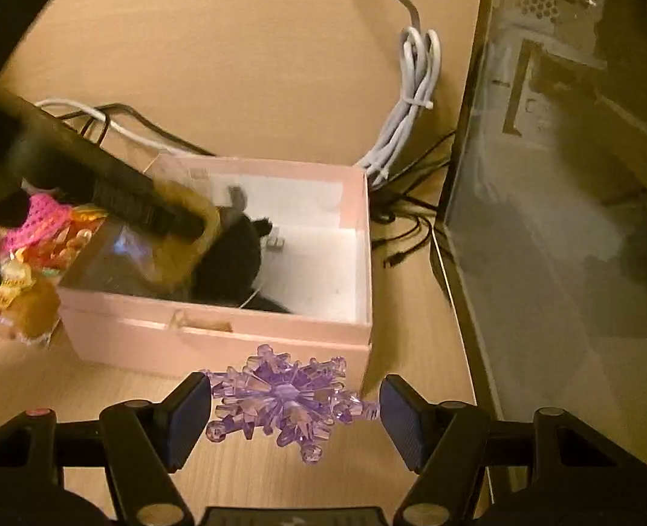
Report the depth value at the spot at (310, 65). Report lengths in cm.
Approximately 40.5 centimeters

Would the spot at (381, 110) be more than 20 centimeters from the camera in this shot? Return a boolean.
True

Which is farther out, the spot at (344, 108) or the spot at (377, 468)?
The spot at (344, 108)

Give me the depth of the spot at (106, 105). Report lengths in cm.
Approximately 43.1 centimeters

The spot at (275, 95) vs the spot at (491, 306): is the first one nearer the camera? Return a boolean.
False

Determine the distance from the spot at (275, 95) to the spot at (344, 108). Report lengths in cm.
Approximately 6.9 centimeters

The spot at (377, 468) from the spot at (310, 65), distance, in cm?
Approximately 35.1 centimeters

